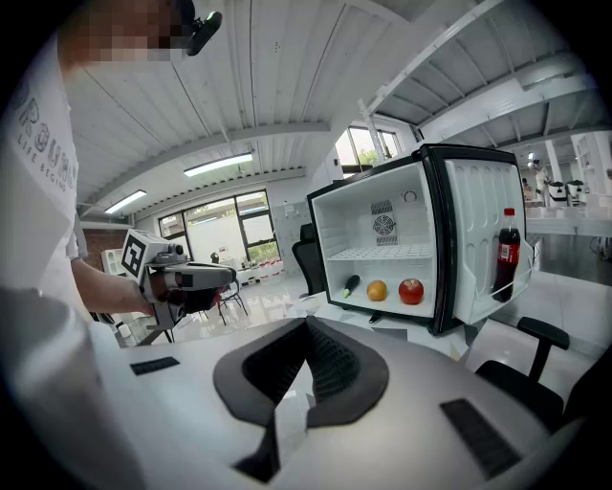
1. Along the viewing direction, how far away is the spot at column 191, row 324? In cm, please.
201.4cm.
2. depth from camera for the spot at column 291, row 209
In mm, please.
3674mm.
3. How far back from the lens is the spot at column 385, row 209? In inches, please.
21.3in.
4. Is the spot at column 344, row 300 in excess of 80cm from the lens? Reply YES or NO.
NO.
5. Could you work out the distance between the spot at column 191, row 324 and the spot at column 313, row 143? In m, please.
4.199m.
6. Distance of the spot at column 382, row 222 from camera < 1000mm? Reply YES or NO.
YES.
